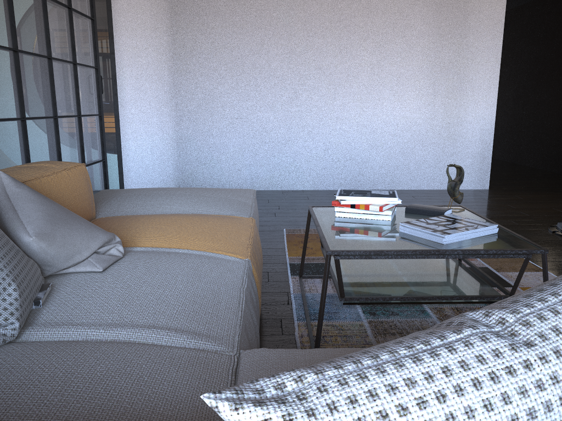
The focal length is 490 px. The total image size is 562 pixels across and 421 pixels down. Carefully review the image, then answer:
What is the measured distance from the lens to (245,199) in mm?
2827

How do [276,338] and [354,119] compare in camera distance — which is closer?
[276,338]

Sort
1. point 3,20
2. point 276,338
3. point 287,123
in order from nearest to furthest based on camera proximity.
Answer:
1. point 276,338
2. point 3,20
3. point 287,123

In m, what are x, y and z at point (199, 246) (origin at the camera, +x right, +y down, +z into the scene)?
(-0.29, 0.12, 1.75)

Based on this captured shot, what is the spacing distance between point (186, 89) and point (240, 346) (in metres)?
4.29

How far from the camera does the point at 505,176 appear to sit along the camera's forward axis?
20.5 feet

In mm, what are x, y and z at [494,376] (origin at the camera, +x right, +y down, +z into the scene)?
(161, 123, 367)

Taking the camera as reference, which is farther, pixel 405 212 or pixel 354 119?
pixel 354 119

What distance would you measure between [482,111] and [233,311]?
4.66m

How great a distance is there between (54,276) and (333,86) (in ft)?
13.6

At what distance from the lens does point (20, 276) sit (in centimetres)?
113

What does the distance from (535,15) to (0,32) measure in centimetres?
718

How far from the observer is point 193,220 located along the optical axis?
81.6 inches

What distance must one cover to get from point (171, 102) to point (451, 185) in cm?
353

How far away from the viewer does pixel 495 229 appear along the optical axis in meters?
1.87

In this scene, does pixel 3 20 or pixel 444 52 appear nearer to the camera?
pixel 3 20

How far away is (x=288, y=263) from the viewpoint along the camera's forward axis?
277cm

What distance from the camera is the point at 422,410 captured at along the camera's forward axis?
344mm

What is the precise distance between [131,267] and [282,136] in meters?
3.87

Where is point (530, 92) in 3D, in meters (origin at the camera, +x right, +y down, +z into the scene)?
(3.72, -1.81, 7.26)

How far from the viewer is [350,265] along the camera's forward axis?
2161 mm

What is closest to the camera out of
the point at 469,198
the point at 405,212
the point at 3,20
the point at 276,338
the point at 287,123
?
the point at 276,338

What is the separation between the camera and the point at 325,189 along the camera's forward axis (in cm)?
527
